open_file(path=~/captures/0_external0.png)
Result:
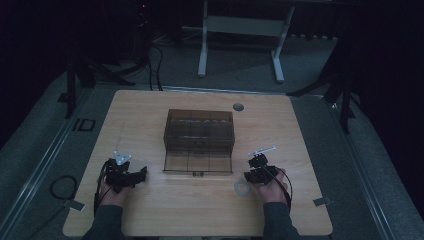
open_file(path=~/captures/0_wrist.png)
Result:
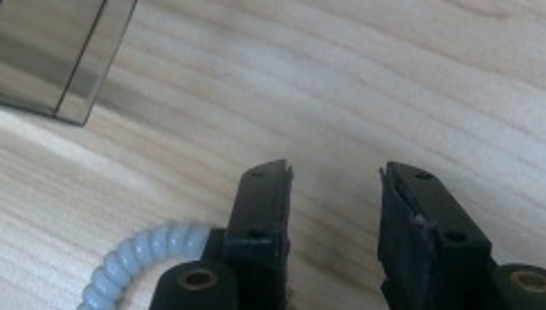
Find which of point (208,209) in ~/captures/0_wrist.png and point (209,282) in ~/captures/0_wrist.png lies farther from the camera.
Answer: Point (208,209) in ~/captures/0_wrist.png is more distant.
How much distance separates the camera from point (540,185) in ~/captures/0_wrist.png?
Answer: That's 12 cm.
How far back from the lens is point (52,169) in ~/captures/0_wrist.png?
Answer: Roughly 13 cm.
